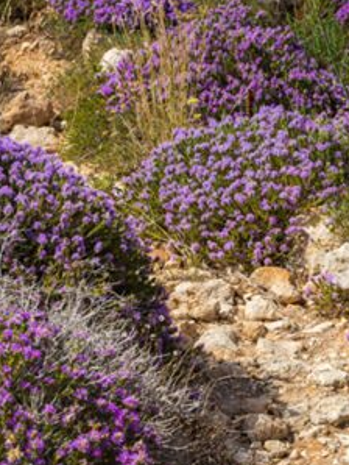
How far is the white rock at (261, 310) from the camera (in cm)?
490.2
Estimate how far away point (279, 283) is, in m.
5.238
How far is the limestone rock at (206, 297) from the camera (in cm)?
503.3
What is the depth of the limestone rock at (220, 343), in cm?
452.7
